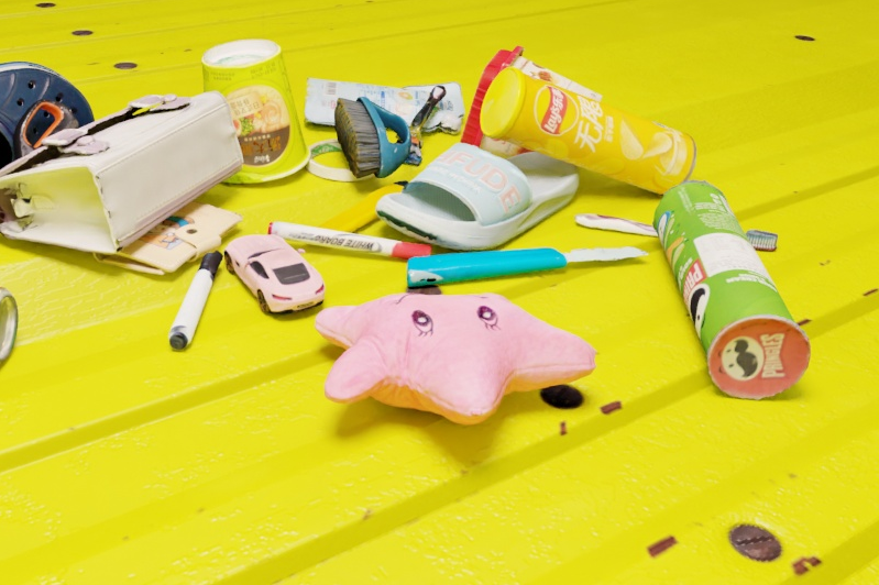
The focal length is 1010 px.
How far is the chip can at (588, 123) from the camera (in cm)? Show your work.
Edges: (484, 97), (693, 168)
Real size across the view ≈ 21.8 cm
Size in the image = √((693 - 484)² + (168 - 97)²) = 221 px
Depth = focal length × real size / size in the image = 1010 × 21.8 / 221 = 99.6 cm
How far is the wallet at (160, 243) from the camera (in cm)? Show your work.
Edges: (96, 258), (241, 217)
Real size across the view ≈ 13.4 cm
Size in the image = √((241 - 96)² + (258 - 217)²) = 151 px
Depth = focal length × real size / size in the image = 1010 × 13.4 / 151 = 89.6 cm
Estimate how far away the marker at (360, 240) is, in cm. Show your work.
Edges: (268, 229), (429, 253)
Real size across the view ≈ 14.5 cm
Size in the image = √((429 - 268)² + (253 - 229)²) = 163 px
Depth = focal length × real size / size in the image = 1010 × 14.5 / 163 = 89.8 cm
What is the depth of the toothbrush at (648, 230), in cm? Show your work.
Edges: (575, 216), (777, 243)
Real size across the view ≈ 19.3 cm
Size in the image = √((777 - 575)² + (243 - 216)²) = 204 px
Depth = focal length × real size / size in the image = 1010 × 19.3 / 204 = 95.6 cm
